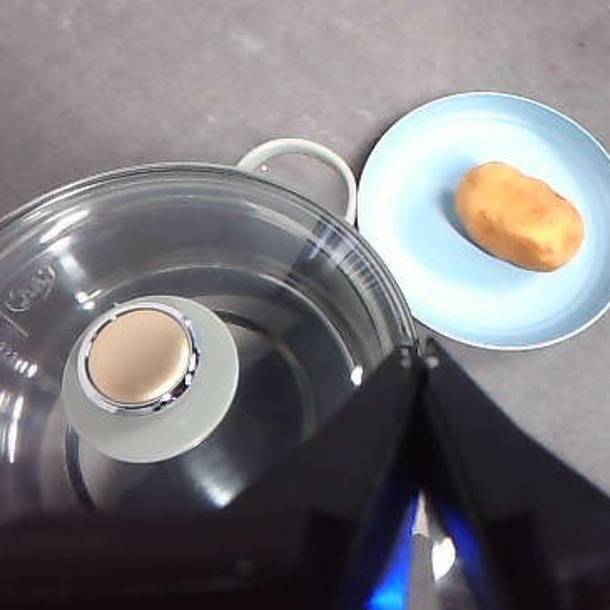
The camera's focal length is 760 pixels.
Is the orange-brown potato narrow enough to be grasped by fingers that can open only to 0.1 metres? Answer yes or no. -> Yes.
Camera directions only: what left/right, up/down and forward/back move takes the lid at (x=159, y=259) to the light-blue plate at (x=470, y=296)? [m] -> 0.174 metres right; 0.034 metres down; 0.121 metres forward.
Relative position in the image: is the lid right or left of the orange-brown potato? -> Left.
